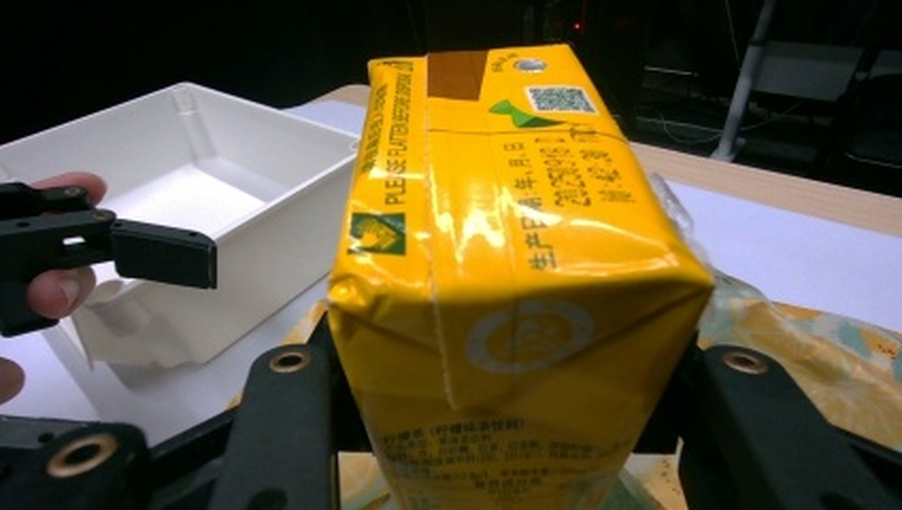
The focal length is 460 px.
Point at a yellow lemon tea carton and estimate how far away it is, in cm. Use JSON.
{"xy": [522, 283], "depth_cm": 5.5}
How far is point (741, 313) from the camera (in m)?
0.174
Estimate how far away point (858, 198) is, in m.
0.362
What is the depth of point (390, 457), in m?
0.079
